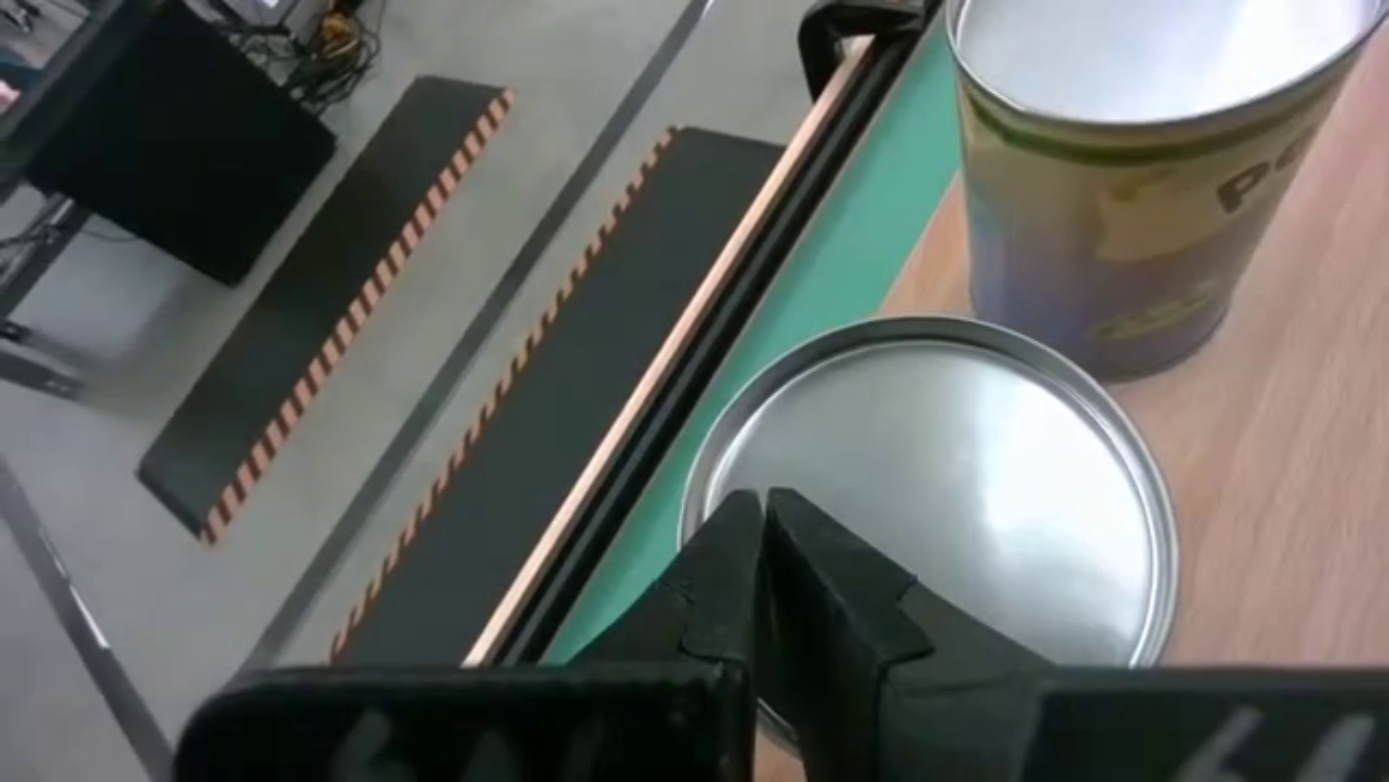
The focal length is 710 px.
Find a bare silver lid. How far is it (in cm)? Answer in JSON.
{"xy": [936, 505], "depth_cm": 12.3}
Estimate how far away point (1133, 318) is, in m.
0.159
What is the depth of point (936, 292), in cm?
21.5
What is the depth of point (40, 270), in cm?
225.1
